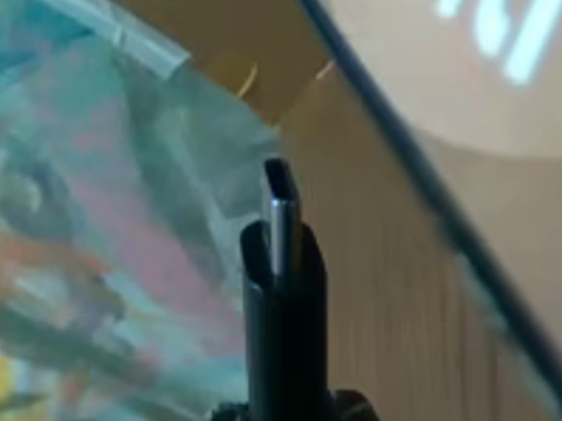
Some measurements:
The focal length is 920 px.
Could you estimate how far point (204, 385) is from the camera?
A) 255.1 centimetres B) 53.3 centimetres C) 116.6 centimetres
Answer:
C
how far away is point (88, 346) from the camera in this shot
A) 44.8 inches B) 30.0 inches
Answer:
A
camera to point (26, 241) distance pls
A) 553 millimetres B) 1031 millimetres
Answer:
B
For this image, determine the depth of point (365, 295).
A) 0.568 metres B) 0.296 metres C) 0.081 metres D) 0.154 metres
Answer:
A
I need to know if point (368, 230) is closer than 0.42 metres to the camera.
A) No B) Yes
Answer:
A
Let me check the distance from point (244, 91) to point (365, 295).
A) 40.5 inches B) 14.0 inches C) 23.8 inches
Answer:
B
